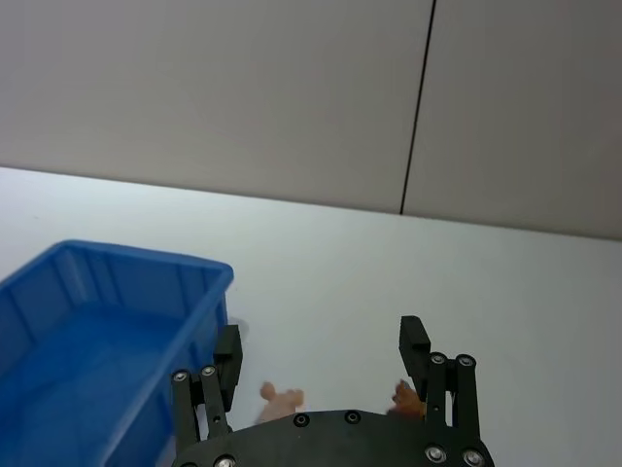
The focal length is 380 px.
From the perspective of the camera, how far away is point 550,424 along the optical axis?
29.2 cm

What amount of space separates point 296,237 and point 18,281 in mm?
301

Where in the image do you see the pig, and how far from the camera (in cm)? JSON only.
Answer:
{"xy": [283, 397], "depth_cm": 25.7}

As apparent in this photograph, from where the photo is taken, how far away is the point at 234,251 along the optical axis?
1.585 feet

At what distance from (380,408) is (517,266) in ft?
0.913

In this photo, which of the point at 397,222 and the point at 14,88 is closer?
the point at 397,222

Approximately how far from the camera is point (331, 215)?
1.850 ft

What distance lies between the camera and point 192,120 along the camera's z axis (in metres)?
0.573

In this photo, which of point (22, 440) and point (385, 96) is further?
point (385, 96)

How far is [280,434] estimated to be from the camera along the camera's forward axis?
0.355 ft

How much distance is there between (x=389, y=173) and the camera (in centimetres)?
55.0

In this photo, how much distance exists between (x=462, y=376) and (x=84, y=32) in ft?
2.108

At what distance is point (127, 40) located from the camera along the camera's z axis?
1.742 feet

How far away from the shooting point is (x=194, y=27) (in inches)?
19.90

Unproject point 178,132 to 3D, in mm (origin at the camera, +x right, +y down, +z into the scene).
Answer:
(-203, -156, 588)

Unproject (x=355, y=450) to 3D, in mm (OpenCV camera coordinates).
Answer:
(12, 58, 101)

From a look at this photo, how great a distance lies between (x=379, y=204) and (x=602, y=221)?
0.301m

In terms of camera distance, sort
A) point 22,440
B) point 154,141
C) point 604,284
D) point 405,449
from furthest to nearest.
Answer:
point 154,141, point 604,284, point 22,440, point 405,449
